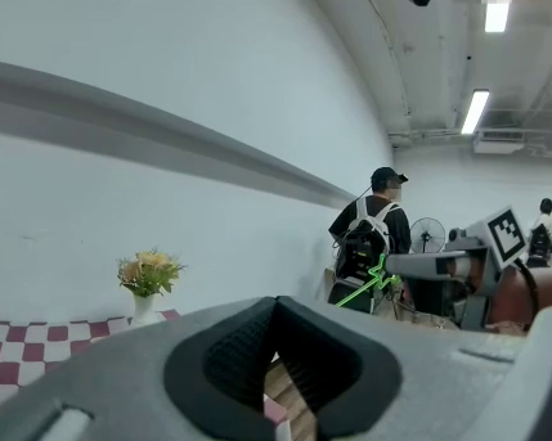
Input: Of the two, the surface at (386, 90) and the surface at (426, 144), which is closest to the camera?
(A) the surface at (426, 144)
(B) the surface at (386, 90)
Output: (B)
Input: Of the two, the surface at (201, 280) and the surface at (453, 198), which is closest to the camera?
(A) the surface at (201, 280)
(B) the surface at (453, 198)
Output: (A)
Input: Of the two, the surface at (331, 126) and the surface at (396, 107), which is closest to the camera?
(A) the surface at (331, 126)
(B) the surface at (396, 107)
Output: (A)
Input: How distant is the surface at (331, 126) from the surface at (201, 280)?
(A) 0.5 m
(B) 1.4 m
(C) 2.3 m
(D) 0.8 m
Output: (B)
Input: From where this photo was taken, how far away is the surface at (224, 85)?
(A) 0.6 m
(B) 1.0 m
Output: (A)
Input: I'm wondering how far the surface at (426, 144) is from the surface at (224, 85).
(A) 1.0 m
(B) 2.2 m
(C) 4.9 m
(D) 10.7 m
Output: (C)
